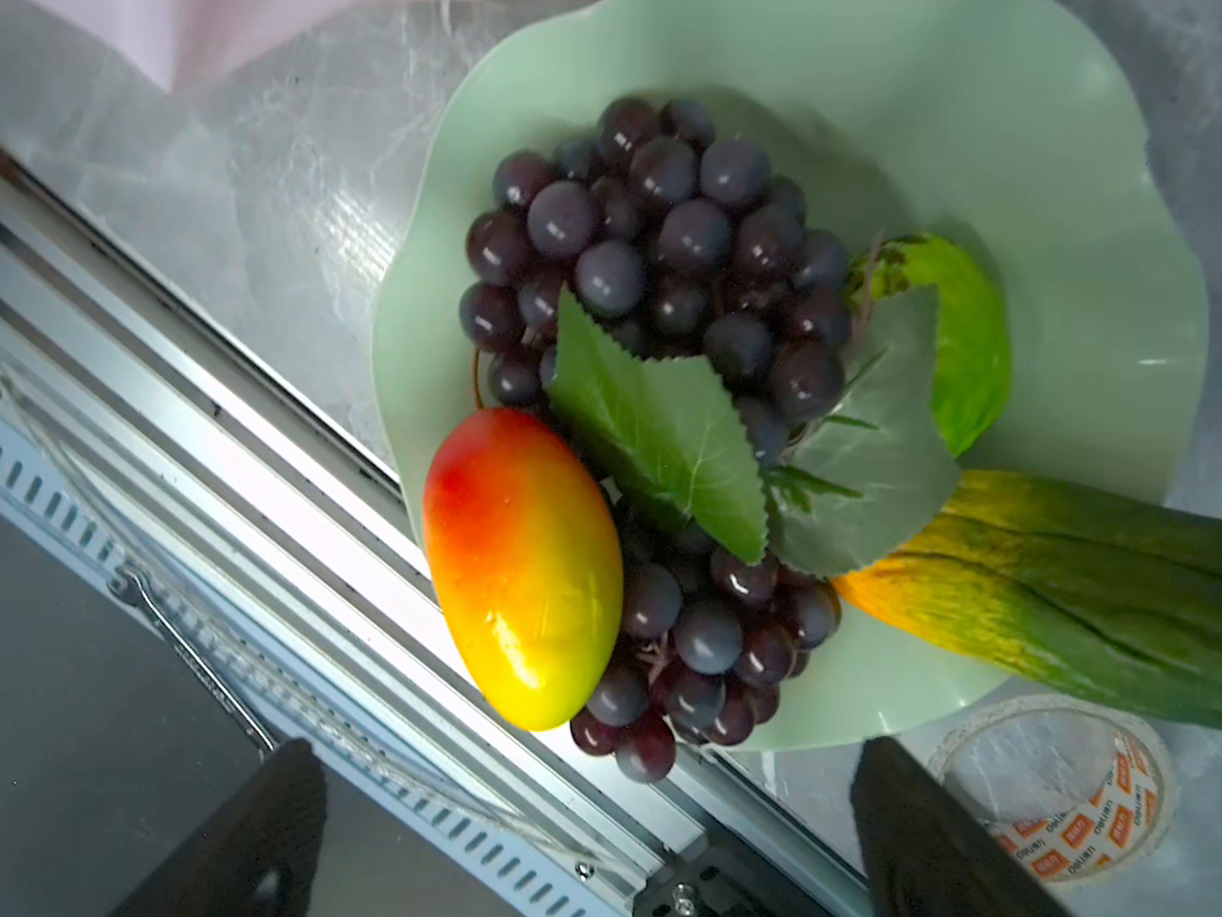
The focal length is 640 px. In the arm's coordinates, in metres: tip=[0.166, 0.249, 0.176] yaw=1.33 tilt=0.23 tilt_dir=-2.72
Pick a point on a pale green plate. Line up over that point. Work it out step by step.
Pale green plate: at (925, 90)
Spot straight below the gripper: (648, 509)
Error right in the image ≈ 0.068 m
Error up in the image ≈ 0.105 m
Image right, in the arm's axes = (cos(yaw), sin(yaw)) = (cos(1.33), sin(1.33)) = (0.238, 0.971)
Image up, in the arm's axes = (-sin(yaw), cos(yaw)) = (-0.971, 0.238)
Move = error right × image right + error up × image up = 0.068 × (0.238, 0.971) + 0.105 × (-0.971, 0.238) = (-0.086, 0.091) m
Goal = tip + move = (0.166, 0.249) + (-0.086, 0.091) = (0.080, 0.340) m
Length of the move = √((-0.086)² + 0.091²) = 0.125 m
Already lined up (within 0.02 m)? 0.125 ≥ 0.02, so no
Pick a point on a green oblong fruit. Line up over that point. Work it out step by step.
Green oblong fruit: at (919, 261)
Spot straight below the gripper: (648, 509)
Error right in the image ≈ 0.069 m
Error up in the image ≈ 0.064 m
Image right, in the arm's axes = (cos(yaw), sin(yaw)) = (cos(1.33), sin(1.33)) = (0.238, 0.971)
Image up, in the arm's axes = (-sin(yaw), cos(yaw)) = (-0.971, 0.238)
Move = error right × image right + error up × image up = 0.069 × (0.238, 0.971) + 0.064 × (-0.971, 0.238) = (-0.046, 0.082) m
Goal = tip + move = (0.166, 0.249) + (-0.046, 0.082) = (0.120, 0.331) m
Length of the move = √((-0.046)² + 0.082²) = 0.094 m
Already lined up (within 0.02 m)? 0.094 ≥ 0.02, so no
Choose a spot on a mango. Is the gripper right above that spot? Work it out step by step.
Mango: at (520, 537)
Spot straight below the gripper: (648, 509)
Error right in the image ≈ -0.028 m
Error up in the image ≈ 0.008 m (measured in the arm's xy plane; from this camera angle, the point appears below the landing spot)
Image right, in the arm's axes = (cos(yaw), sin(yaw)) = (cos(1.33), sin(1.33)) = (0.238, 0.971)
Image up, in the arm's axes = (-sin(yaw), cos(yaw)) = (-0.971, 0.238)
Move = error right × image right + error up × image up = -0.028 × (0.238, 0.971) + 0.008 × (-0.971, 0.238) = (-0.014, -0.025) m
Goal = tip + move = (0.166, 0.249) + (-0.014, -0.025) = (0.152, 0.224) m
Length of the move = √((-0.014)² + (-0.025)²) = 0.029 m
Lined up (within 0.02 m)? 0.029 ≥ 0.02, so no
